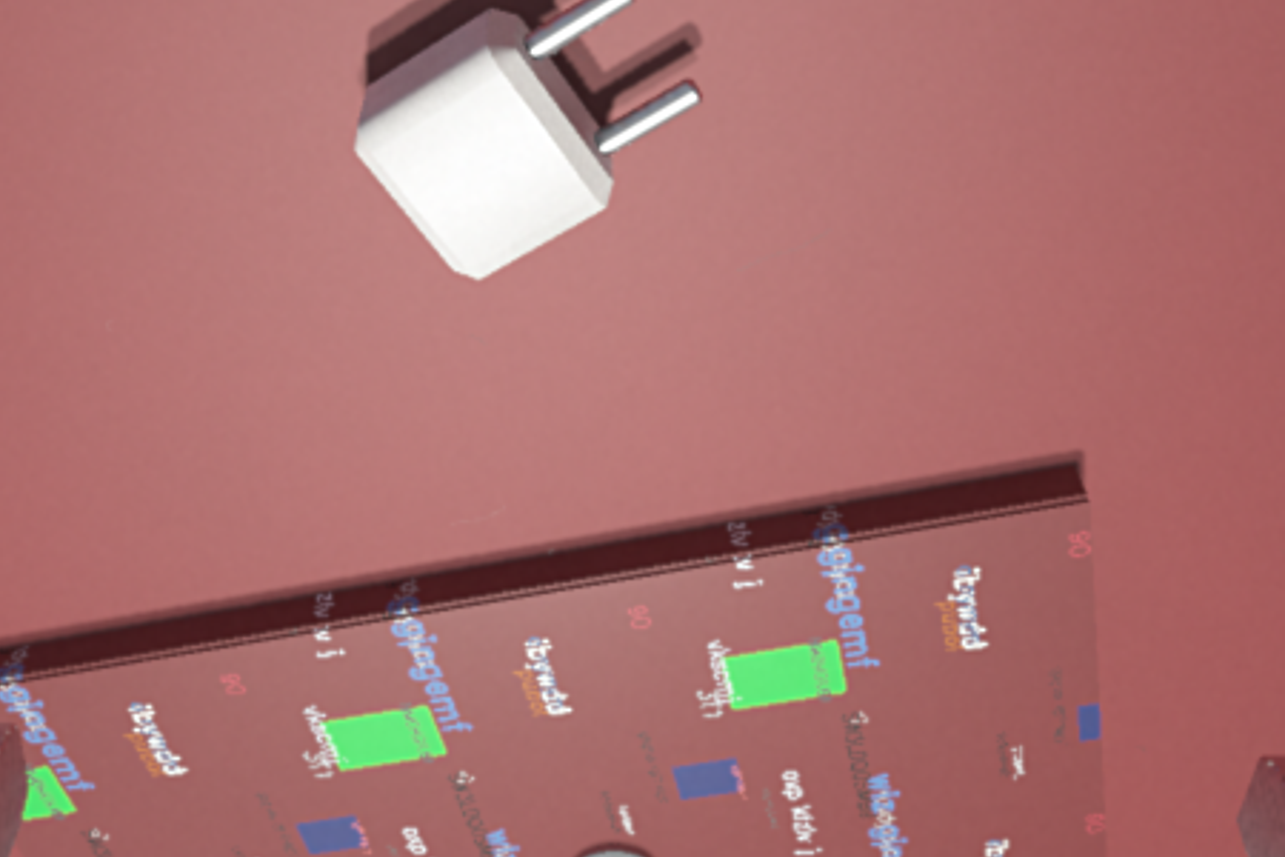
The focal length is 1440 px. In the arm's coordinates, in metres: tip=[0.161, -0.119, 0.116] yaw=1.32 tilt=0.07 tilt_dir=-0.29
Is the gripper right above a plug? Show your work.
Plug: at (501, 135)
Going straight down, the gripper lands at: (591, 31)
Gap right in the image ≈ -0.013 m
Gap up in the image ≈ -0.009 m
Image right, in the arm's axes = (cos(yaw), sin(yaw)) = (cos(1.32), sin(1.32)) = (0.248, 0.969)
Image up, in the arm's axes = (-sin(yaw), cos(yaw)) = (-0.969, 0.248)
Move = gap right · image right + gap up · image up = -0.013 · (0.248, 0.969) + (-0.009) · (-0.969, 0.248) = (0.005, -0.015) m
Target = tip + move = (0.161, -0.119) + (0.005, -0.015) = (0.166, -0.134) m
Distance to move = √(0.005² + (-0.015)²) = 0.016 m
Lined up (within 0.02 m)? 0.016 < 0.02, so yes
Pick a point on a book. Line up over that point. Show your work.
Book: at (581, 715)
Going straight down, the gripper lands at: (591, 31)
Gap right in the image ≈ 0.005 m
Gap up in the image ≈ -0.143 m
Image right, in the arm's axes = (cos(yaw), sin(yaw)) = (cos(1.32), sin(1.32)) = (0.248, 0.969)
Image up, in the arm's axes = (-sin(yaw), cos(yaw)) = (-0.969, 0.248)
Move = gap right · image right + gap up · image up = 0.005 · (0.248, 0.969) + (-0.143) · (-0.969, 0.248) = (0.140, -0.031) m
Target = tip + move = (0.161, -0.119) + (0.140, -0.031) = (0.301, -0.150) m
Distance to move = √(0.140² + (-0.031)²) = 0.143 m
Already lined up (within 0.02 m)? 0.143 ≥ 0.02, so no
